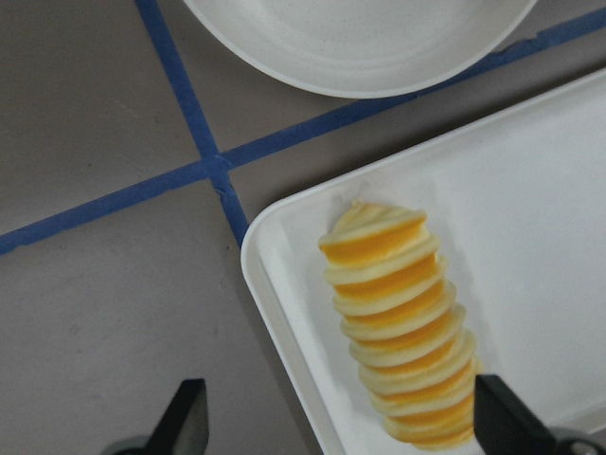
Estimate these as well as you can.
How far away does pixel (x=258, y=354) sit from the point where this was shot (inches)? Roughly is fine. 11in
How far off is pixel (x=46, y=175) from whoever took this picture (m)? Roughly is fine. 0.23m
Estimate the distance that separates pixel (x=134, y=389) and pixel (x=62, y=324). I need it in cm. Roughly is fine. 6cm
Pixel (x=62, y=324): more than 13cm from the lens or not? yes
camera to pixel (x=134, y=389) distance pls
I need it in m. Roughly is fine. 0.27m
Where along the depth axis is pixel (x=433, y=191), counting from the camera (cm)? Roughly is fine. 25cm
